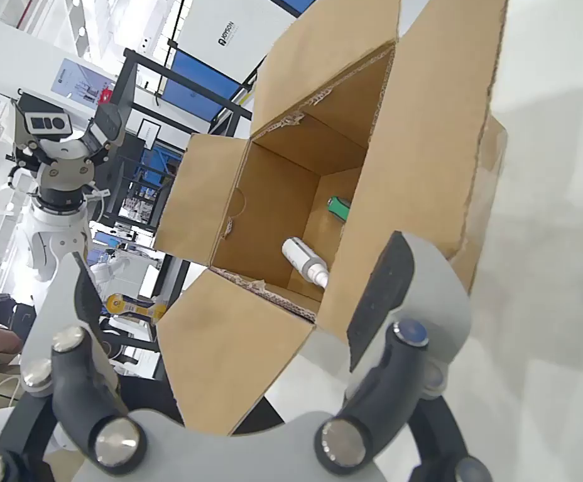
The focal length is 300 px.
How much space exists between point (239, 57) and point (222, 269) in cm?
358.6

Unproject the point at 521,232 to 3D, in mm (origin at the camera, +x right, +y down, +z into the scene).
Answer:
(198, -6, 285)

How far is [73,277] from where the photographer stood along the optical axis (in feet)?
0.294

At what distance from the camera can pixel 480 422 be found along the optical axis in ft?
0.890

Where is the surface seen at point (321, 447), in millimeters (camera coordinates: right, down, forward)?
(5, 39, 60)

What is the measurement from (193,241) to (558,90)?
19.08 inches

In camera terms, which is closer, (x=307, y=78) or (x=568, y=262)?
(x=568, y=262)

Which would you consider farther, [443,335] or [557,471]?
[557,471]

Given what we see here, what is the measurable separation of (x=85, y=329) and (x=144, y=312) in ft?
2.834

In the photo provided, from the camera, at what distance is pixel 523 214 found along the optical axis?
0.286m

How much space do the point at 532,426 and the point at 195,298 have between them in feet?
1.181

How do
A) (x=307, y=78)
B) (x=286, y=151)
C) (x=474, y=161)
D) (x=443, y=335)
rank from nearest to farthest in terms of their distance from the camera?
(x=443, y=335), (x=474, y=161), (x=307, y=78), (x=286, y=151)

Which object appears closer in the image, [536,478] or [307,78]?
[536,478]

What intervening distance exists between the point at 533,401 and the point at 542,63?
0.299 m

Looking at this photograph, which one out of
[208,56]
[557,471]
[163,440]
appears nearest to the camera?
[163,440]

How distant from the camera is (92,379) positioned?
0.067 meters

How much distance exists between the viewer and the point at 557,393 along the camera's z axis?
235 millimetres

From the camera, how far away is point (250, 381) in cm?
23.1

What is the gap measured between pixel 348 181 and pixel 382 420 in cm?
45.4

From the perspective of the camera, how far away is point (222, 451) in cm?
6.0

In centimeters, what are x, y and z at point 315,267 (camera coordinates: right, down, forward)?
(3.1, 4.3, 45.2)

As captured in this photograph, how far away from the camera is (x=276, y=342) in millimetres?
239

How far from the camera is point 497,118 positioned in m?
0.327
